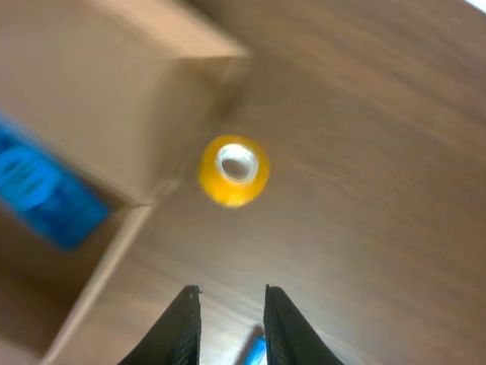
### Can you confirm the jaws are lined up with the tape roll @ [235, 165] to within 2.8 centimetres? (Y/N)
N

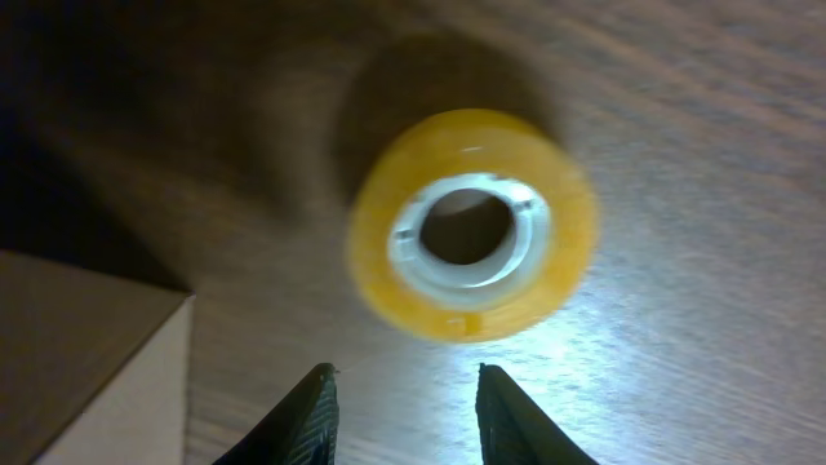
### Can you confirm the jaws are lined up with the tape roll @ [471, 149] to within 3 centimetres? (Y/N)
N

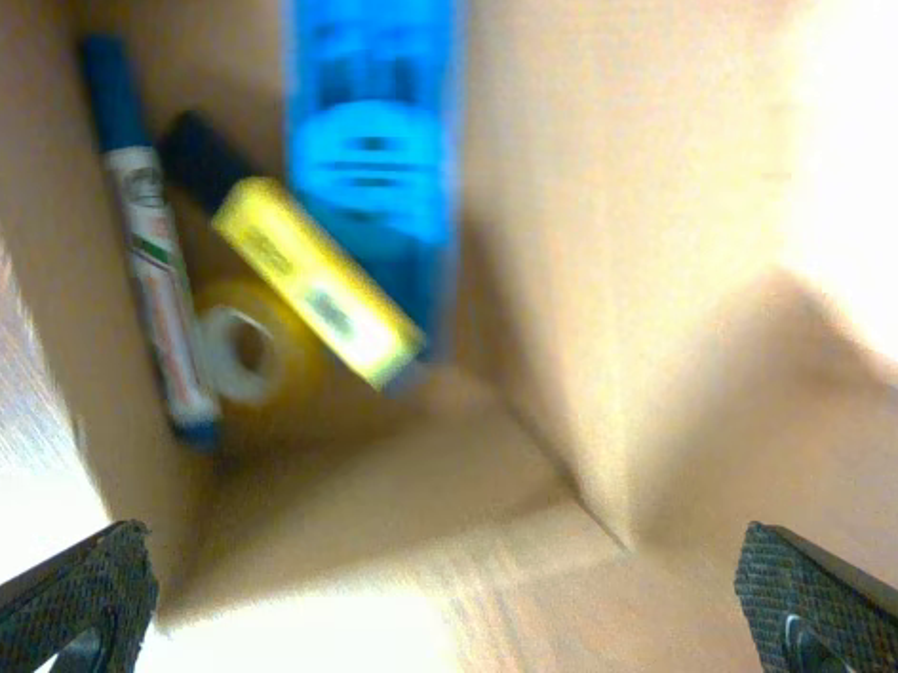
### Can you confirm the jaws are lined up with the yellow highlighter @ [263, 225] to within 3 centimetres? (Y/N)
N

